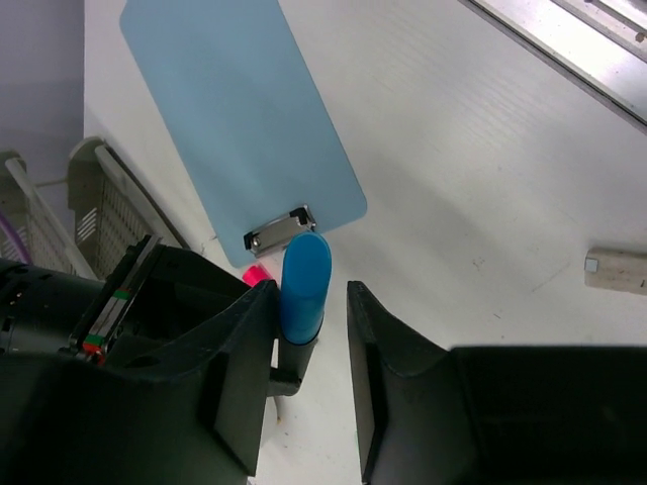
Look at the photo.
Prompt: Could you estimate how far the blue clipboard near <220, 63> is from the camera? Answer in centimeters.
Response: 36.2 cm or so.

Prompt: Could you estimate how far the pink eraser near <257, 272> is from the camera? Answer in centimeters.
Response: 41.9 cm or so.

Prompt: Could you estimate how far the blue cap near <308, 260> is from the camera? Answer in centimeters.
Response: 12.5 cm or so.

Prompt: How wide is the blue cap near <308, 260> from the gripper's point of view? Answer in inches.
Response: I'd say 0.6 in.

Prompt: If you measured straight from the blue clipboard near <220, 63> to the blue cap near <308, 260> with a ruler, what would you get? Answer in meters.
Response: I'd say 0.308 m.

